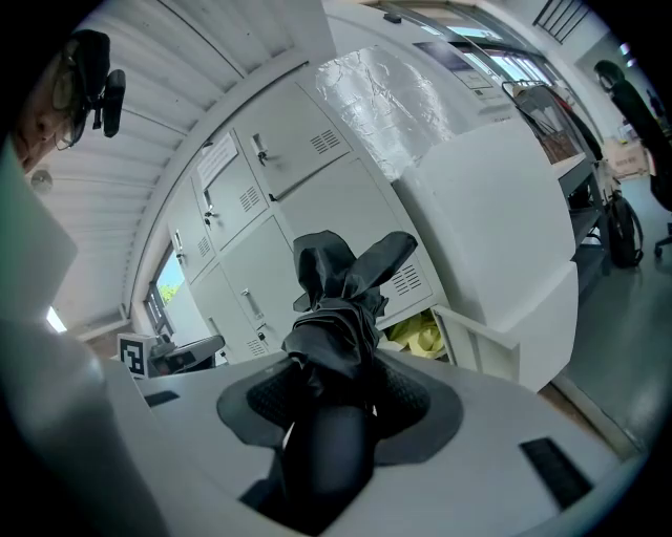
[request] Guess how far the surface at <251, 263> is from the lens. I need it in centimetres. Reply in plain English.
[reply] About 49.0 cm.
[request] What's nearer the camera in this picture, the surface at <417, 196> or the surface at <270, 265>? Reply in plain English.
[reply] The surface at <417, 196> is nearer the lens.
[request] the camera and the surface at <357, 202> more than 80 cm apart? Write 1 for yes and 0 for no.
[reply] 0
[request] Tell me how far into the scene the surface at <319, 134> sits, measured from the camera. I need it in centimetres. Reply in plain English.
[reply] The depth is 38.8 cm.
